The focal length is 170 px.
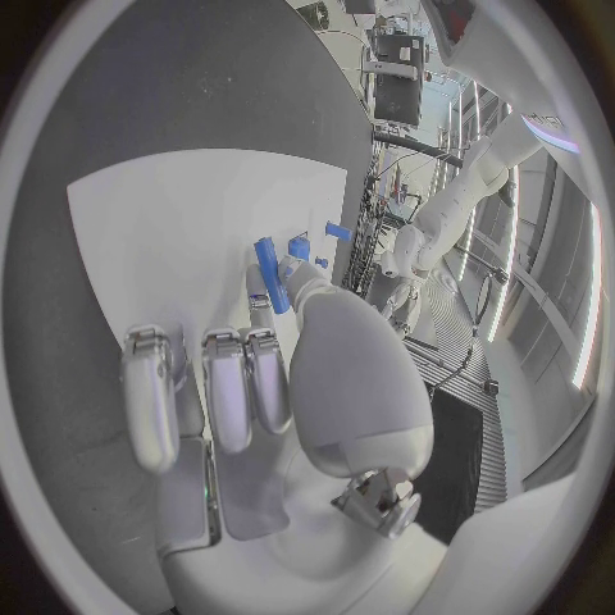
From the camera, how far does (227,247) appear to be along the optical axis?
122 mm

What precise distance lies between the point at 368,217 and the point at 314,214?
19.63 inches

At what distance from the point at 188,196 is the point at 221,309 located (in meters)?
0.075

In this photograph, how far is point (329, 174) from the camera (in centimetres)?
24.8

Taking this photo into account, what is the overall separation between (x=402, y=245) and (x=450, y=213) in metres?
0.139

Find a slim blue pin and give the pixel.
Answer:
(265,265)

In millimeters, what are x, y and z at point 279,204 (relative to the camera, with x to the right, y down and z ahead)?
(-22, -83, 161)

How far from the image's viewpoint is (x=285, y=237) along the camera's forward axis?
0.186 meters

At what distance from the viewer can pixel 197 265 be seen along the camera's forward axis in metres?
0.103

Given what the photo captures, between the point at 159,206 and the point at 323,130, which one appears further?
the point at 323,130

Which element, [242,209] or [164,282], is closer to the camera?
[164,282]

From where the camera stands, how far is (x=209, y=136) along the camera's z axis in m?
0.079

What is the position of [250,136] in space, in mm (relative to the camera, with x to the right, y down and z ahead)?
(-40, -106, 106)

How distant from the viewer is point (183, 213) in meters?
0.083

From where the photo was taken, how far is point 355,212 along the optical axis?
487mm

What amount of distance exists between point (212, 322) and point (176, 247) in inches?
2.25

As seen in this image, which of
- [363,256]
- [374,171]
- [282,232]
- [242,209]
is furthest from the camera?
[363,256]

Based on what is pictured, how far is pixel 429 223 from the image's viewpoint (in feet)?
1.120
